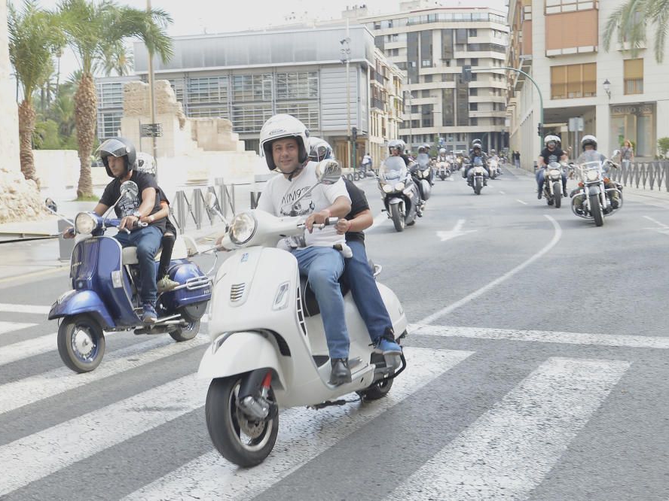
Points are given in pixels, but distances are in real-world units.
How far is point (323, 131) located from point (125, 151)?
7193 cm

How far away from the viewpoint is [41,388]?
222 inches

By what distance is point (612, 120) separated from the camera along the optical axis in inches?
2252

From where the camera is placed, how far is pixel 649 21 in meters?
47.6

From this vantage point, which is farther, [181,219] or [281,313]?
[181,219]

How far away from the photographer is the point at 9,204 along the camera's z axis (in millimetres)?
20012

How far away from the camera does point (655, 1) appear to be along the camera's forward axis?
27651 mm

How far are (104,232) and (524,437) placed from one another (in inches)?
139

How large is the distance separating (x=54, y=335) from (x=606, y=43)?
3403 cm

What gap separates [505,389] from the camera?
208 inches

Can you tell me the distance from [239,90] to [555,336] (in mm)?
74736

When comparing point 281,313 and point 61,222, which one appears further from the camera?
point 61,222

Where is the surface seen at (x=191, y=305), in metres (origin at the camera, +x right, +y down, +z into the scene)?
(-1.15, 0.44, 6.99)

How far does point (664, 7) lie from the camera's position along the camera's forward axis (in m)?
28.1

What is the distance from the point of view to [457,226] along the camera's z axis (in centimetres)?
1730

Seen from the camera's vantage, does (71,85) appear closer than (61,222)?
No

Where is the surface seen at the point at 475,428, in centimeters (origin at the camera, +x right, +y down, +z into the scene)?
(73, 93, 451)

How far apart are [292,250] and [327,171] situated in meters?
0.59

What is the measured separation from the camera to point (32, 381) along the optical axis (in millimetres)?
5864

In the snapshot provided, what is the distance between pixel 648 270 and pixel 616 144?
4961 cm

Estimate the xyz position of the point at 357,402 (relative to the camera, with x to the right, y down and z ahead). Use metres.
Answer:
(0.13, 0.89, 5.06)

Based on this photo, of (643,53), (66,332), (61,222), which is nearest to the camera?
(66,332)

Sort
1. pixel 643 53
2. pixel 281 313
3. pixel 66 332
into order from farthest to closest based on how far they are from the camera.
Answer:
pixel 643 53, pixel 66 332, pixel 281 313
